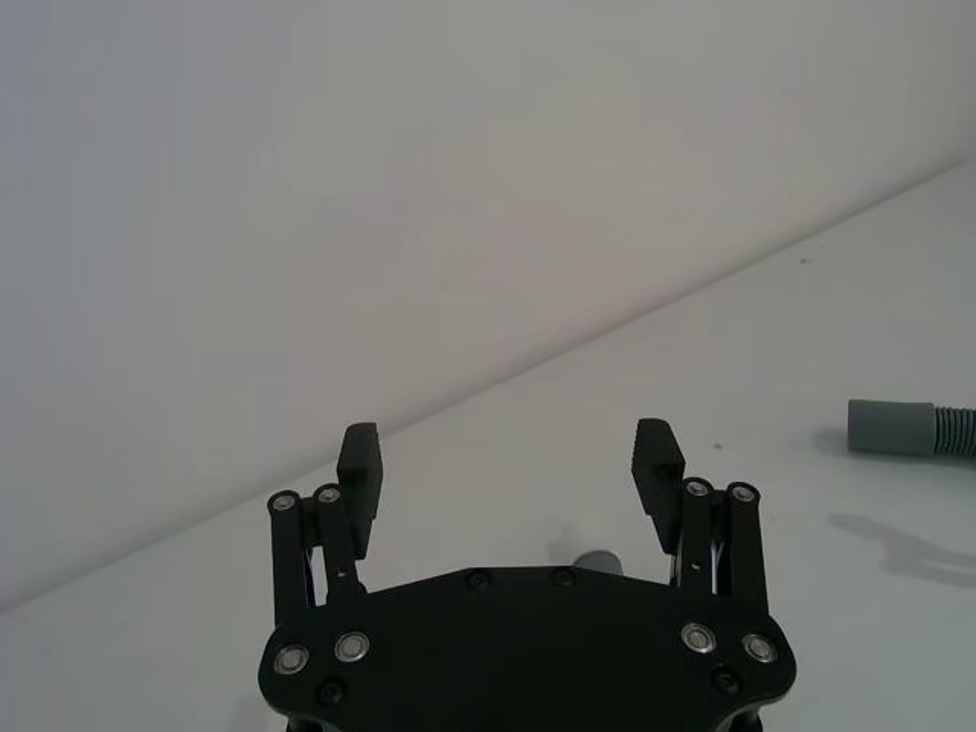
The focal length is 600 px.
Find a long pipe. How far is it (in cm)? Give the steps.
Pixel: (934, 430)
Opposite edges: (910, 457), (913, 404)
Size in the image = √((913 - 910)² + (457 - 404)²) = 53 px
Real size ≈ 2.9 cm
Depth = focal length · real size / size in the image = 600 · 2.9 / 53 = 32.8 cm
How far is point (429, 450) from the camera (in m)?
0.457
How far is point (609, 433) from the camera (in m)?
0.414
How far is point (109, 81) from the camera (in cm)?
31.6
